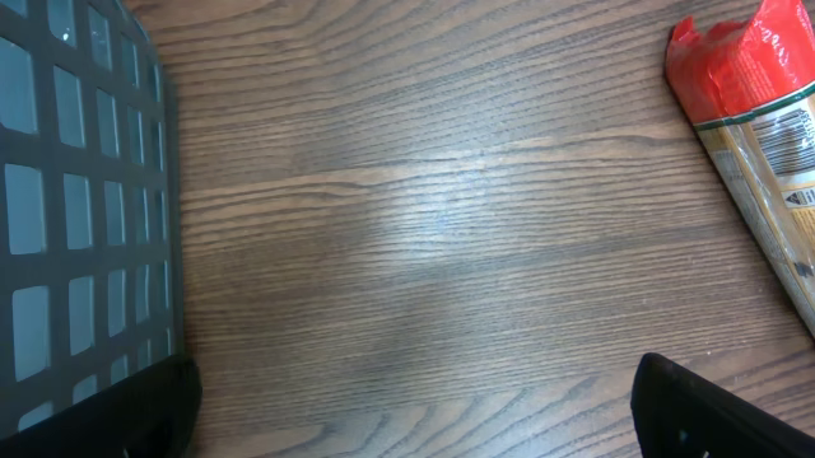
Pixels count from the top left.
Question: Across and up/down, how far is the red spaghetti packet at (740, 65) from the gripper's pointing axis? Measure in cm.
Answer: 18.8 centimeters to the right, then 5.4 centimeters up

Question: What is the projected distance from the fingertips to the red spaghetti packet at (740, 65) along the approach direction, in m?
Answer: ~0.179 meters

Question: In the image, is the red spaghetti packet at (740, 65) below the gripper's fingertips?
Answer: no

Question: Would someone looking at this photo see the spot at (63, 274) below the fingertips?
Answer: no

